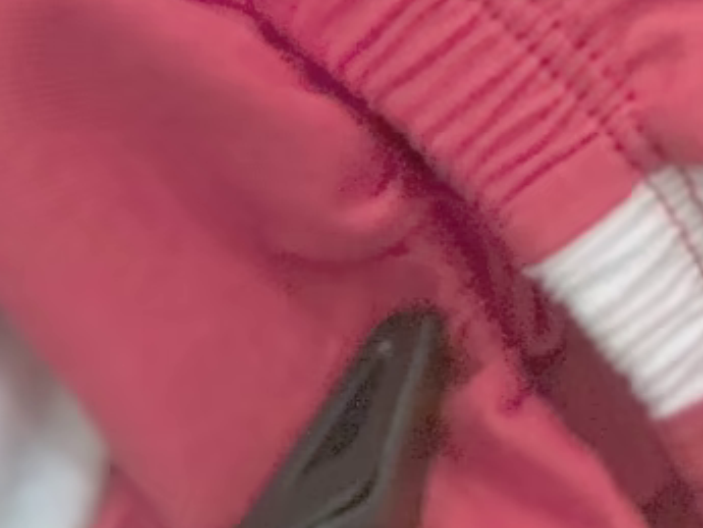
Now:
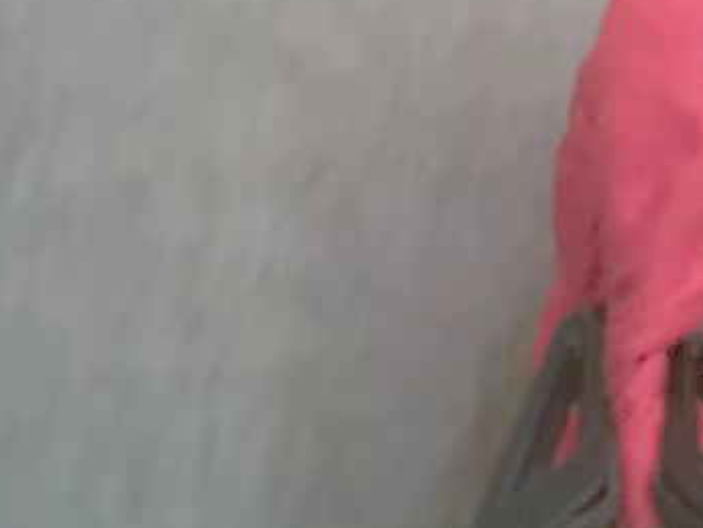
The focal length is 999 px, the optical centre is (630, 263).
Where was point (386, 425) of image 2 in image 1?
out of view
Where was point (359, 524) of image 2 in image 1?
out of view
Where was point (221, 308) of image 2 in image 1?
out of view
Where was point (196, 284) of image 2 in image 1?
out of view
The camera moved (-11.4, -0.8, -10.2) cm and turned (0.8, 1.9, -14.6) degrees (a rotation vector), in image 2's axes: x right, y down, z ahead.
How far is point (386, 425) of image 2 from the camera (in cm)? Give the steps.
Same point in image 1: out of view, so can't triangulate
Estimated depth ~ 11.9 cm
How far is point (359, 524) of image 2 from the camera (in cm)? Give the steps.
Same point in image 1: out of view, so can't triangulate
Estimated depth ~ 11.3 cm
